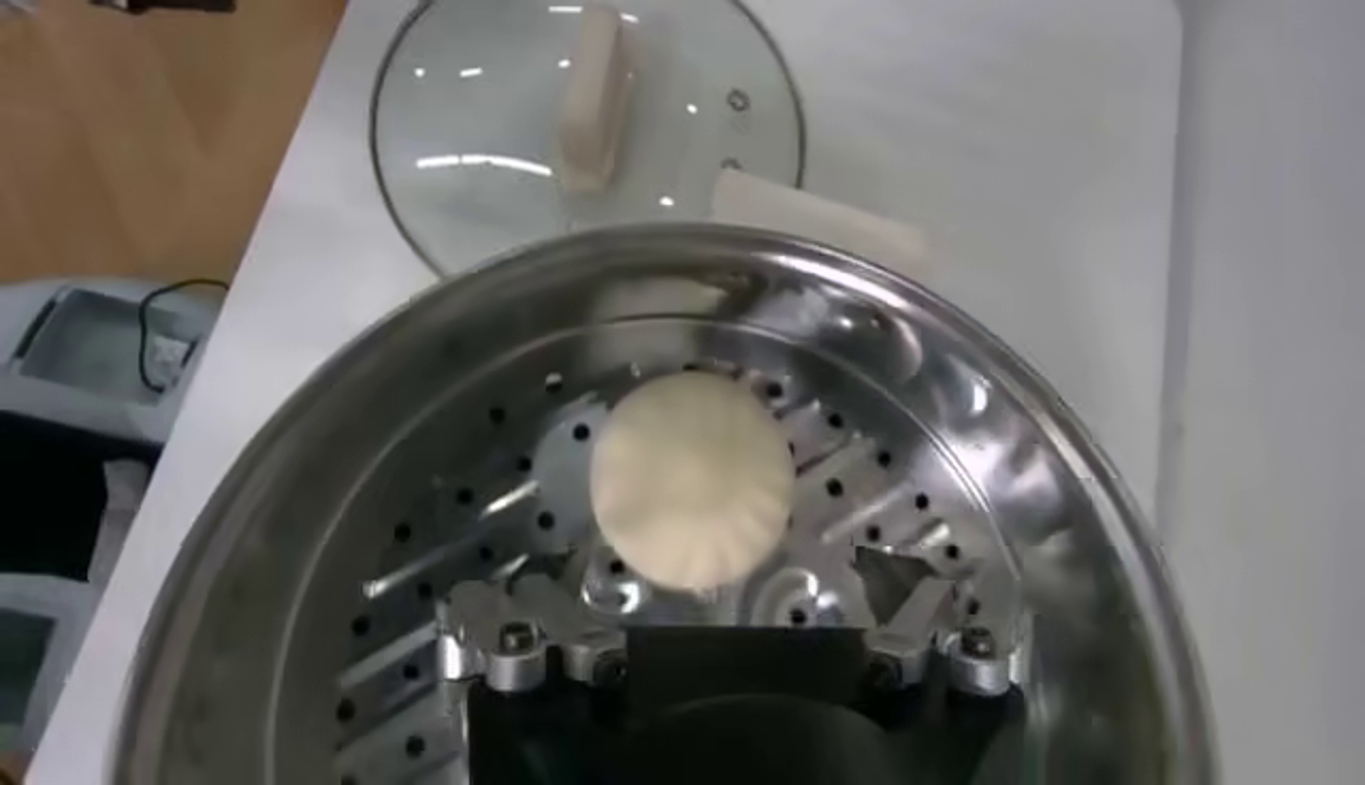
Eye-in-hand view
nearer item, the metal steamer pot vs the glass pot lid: The metal steamer pot.
